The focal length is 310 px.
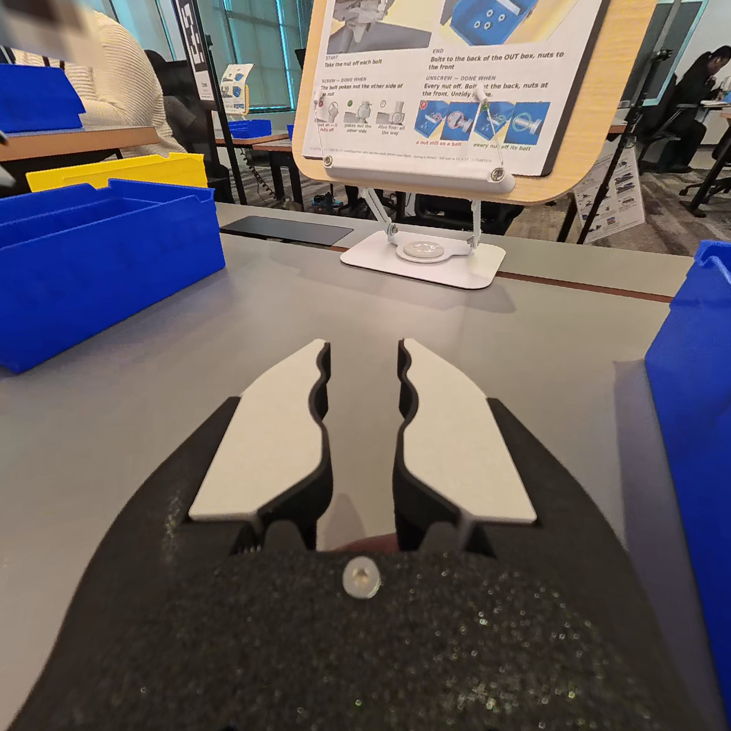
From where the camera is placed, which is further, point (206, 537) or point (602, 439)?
point (602, 439)

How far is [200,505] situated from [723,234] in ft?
13.511

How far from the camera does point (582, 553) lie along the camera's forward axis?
0.184 ft

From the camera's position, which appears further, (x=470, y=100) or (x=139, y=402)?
(x=470, y=100)

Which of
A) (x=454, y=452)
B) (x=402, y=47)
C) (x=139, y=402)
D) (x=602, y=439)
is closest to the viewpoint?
(x=454, y=452)

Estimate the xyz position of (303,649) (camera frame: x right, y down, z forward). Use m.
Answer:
(-0.009, 0.039, 0.042)

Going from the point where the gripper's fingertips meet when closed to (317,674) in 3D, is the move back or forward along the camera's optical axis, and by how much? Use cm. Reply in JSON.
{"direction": "back", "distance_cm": 10.4}

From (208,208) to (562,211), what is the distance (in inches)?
151.40

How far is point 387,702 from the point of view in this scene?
38 mm

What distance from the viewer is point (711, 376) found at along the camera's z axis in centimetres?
17.7

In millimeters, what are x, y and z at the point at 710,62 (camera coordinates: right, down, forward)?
(4144, -3645, 3686)

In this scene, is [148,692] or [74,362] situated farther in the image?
[74,362]

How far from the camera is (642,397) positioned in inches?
9.83

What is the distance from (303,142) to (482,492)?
458mm

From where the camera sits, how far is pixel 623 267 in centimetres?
43.8

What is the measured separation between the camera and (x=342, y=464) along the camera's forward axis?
0.209 meters

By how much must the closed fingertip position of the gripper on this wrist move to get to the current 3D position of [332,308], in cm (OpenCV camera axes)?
(-3.9, -5.8, 22.2)

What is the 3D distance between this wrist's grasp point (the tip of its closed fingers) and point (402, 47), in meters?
0.375

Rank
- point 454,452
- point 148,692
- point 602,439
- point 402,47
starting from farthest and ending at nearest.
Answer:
point 402,47 → point 602,439 → point 454,452 → point 148,692

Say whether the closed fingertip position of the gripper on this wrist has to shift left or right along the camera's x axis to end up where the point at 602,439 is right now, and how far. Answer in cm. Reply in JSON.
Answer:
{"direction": "right", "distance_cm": 17.0}

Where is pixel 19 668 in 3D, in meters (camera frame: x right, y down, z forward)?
(-0.152, 0.133, 0.135)

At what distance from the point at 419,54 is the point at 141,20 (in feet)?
21.364

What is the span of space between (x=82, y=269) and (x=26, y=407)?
135mm

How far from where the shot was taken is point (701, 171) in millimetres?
4322

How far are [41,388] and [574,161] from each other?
1.699 feet

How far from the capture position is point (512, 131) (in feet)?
0.966

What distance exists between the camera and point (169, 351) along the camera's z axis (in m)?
0.307
